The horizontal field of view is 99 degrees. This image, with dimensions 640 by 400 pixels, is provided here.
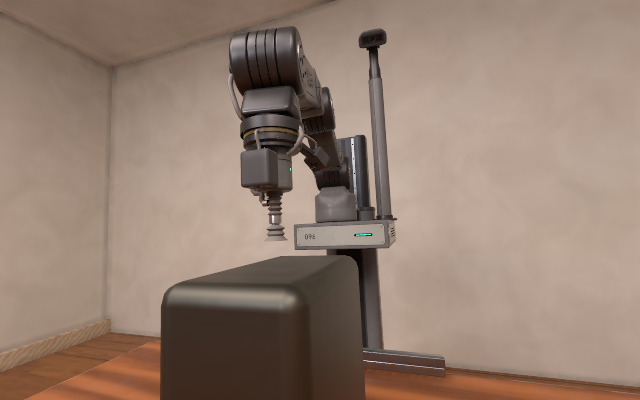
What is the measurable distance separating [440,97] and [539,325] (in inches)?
61.37

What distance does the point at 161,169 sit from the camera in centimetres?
268.1

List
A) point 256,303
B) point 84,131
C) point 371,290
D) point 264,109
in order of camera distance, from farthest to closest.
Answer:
point 84,131 → point 371,290 → point 264,109 → point 256,303

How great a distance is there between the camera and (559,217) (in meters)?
1.659

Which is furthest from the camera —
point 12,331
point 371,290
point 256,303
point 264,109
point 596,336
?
point 12,331

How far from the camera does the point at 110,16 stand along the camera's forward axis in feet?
7.525

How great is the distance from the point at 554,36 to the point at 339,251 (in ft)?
6.447

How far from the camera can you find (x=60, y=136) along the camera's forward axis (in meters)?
2.516

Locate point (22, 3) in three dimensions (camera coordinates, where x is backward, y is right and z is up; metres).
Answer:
(-2.129, -2.289, 1.512)

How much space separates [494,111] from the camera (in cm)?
181.2

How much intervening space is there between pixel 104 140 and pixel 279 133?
3454 mm

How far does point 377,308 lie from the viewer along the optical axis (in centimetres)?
106.1

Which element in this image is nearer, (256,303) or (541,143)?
(256,303)

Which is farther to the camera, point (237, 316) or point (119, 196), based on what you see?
point (119, 196)

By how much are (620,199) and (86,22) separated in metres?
4.058

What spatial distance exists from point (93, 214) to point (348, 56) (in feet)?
9.252

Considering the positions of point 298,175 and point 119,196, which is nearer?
point 298,175

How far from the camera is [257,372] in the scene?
0.086 m

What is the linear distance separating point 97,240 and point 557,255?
12.420 ft

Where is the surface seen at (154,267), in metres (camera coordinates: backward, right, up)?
(-2.615, -1.564, -0.638)

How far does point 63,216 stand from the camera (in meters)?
2.492

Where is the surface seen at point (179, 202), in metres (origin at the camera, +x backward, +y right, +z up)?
(-2.580, -1.310, -0.023)

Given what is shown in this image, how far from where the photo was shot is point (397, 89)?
2022 mm
